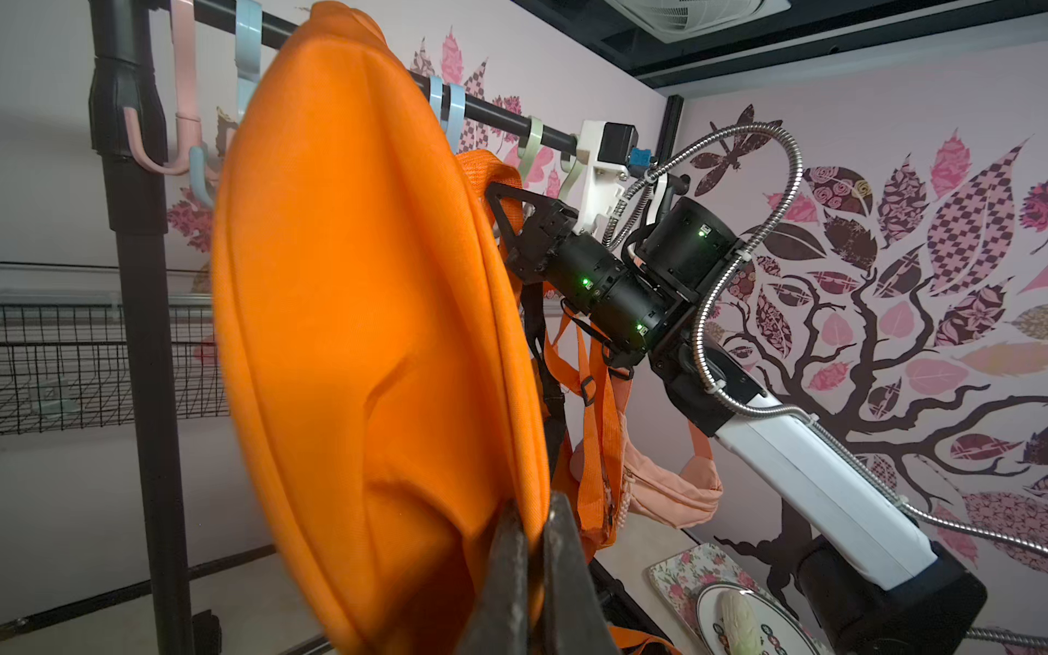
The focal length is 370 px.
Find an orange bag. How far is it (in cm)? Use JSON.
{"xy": [376, 362], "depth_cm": 9.4}
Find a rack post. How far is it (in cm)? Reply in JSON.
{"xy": [121, 85], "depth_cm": 20.3}
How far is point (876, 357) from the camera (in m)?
0.660
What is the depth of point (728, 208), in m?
0.861
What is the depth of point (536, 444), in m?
0.081
